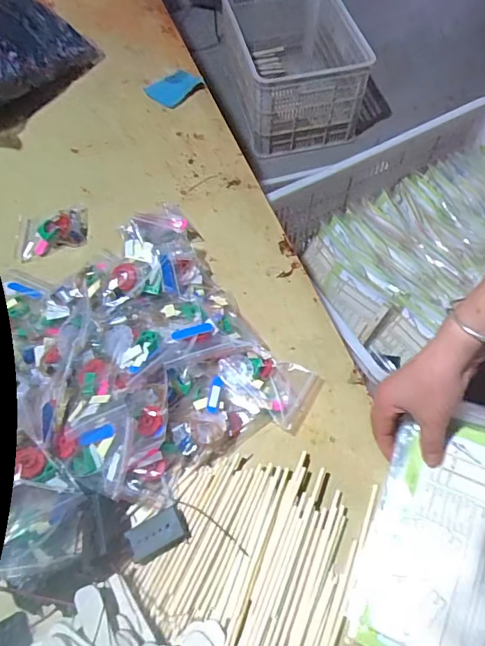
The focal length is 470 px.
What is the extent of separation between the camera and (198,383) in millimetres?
568

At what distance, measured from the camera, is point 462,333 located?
1.373ft

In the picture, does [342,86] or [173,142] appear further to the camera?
[342,86]

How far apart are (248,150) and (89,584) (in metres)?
1.69

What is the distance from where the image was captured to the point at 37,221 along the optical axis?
27.43 inches

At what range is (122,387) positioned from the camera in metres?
0.52

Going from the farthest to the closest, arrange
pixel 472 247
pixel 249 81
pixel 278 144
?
pixel 278 144 > pixel 249 81 > pixel 472 247

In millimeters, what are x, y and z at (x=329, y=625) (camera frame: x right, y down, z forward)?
(83, 290, 450)

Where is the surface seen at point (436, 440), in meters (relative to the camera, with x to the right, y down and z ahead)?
(0.191, 0.116, 0.462)

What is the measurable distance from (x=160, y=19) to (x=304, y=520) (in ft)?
3.08

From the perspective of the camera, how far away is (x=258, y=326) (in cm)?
60.6

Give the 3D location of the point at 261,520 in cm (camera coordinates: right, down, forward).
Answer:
(2.0, 20.7, 49.1)

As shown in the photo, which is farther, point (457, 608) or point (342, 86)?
point (342, 86)

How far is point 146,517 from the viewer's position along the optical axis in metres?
0.50

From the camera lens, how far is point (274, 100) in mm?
1638

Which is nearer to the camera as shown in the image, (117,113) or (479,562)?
(479,562)

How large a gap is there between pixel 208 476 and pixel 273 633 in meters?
0.16

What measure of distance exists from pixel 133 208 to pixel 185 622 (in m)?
0.54

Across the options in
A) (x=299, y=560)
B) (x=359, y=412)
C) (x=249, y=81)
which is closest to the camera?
(x=299, y=560)

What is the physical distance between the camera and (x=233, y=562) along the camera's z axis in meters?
0.47

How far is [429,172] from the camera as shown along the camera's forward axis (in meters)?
1.02

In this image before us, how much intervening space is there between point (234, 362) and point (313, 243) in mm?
529

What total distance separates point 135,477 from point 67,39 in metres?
0.77
